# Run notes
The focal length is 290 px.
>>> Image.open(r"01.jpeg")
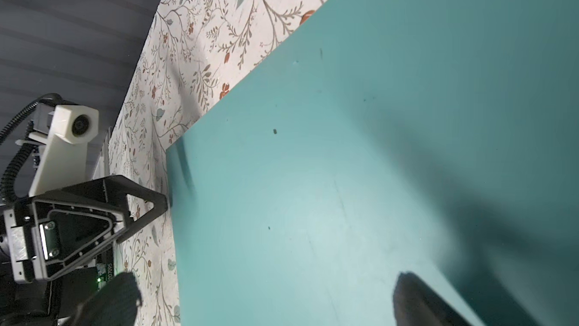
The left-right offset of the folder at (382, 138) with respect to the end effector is 52 millimetres right.
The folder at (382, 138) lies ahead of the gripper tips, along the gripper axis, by 49 millimetres.
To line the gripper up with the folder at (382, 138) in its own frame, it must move 25 millimetres up.
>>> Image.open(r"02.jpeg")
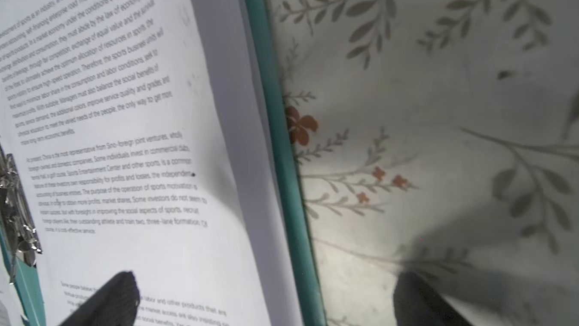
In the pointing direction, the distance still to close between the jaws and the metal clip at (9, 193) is 104 millimetres.
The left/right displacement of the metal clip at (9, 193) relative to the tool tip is 181 millimetres left.
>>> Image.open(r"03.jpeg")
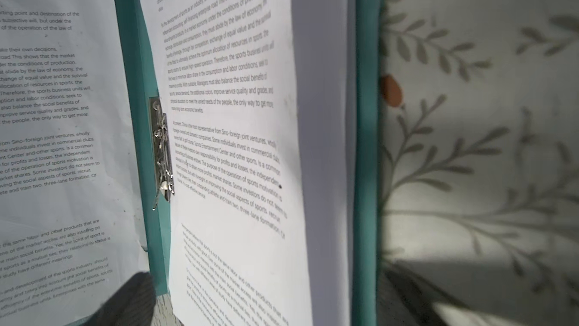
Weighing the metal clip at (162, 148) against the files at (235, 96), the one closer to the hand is the files.
